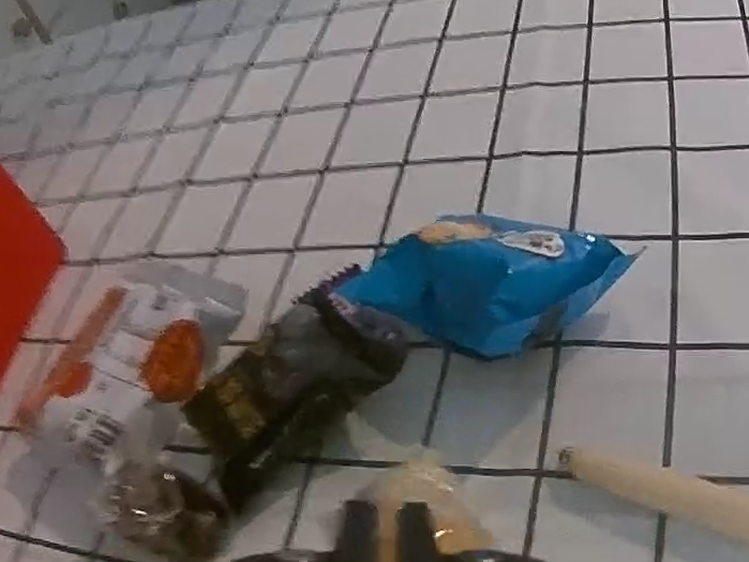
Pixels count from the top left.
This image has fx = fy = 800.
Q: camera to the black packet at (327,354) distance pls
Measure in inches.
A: The black packet at (327,354) is at a depth of 9.9 inches.
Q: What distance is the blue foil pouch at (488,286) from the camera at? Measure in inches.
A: The distance from the camera to the blue foil pouch at (488,286) is 9.0 inches.
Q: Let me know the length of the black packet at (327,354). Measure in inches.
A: At full length, the black packet at (327,354) measures close to 2.8 inches.
